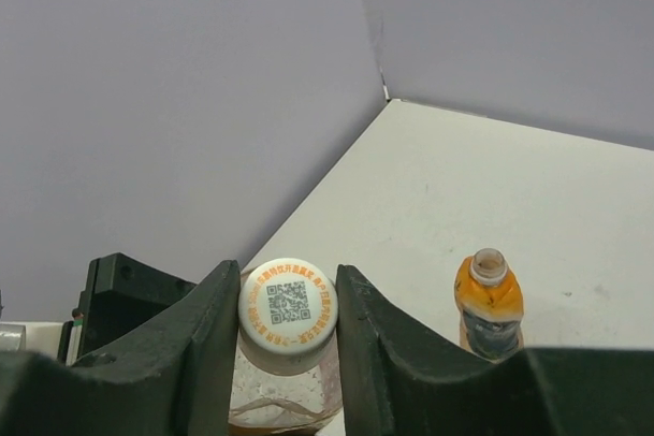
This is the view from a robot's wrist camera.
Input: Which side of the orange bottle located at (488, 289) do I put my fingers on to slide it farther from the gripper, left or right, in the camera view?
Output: left
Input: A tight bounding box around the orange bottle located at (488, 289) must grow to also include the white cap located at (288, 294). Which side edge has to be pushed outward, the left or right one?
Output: left
